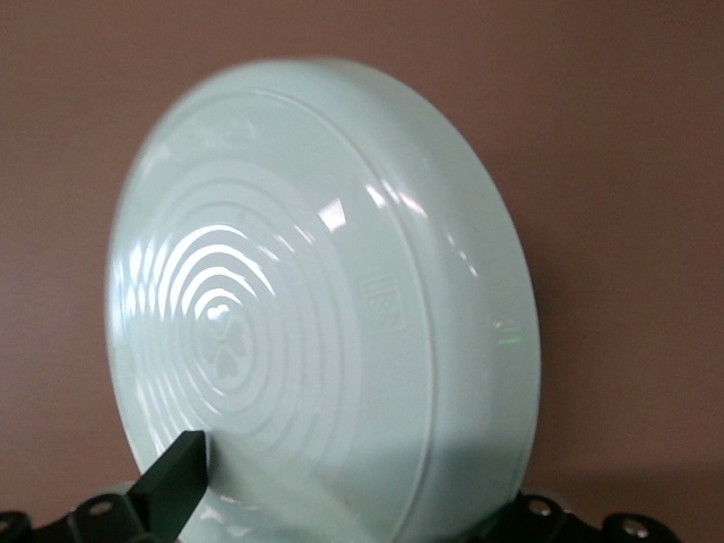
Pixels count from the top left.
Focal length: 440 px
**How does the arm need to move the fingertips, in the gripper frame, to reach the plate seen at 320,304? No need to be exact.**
0cm left / 6cm up / 5cm back

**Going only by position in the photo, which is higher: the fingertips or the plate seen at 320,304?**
the plate seen at 320,304

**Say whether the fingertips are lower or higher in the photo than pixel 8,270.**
lower

